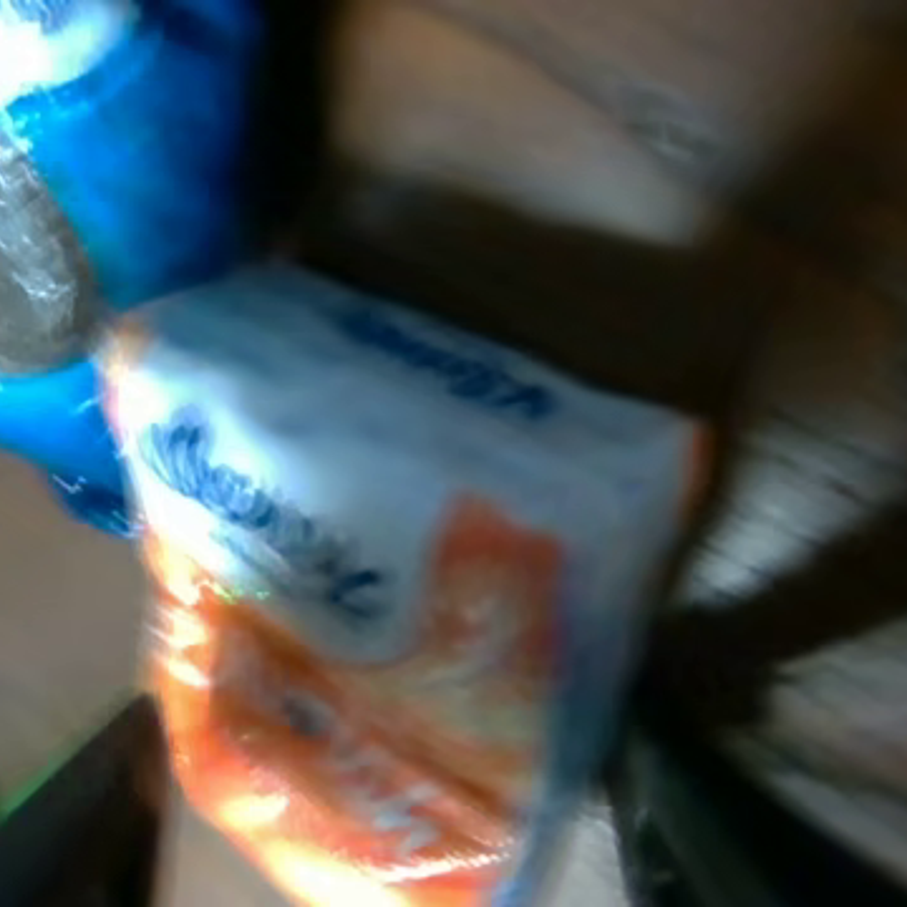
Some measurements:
Hey, is the packet at pixel (411, 502) within 0.087 meters of your fingertips right now?
A. Yes
B. No
A. Yes
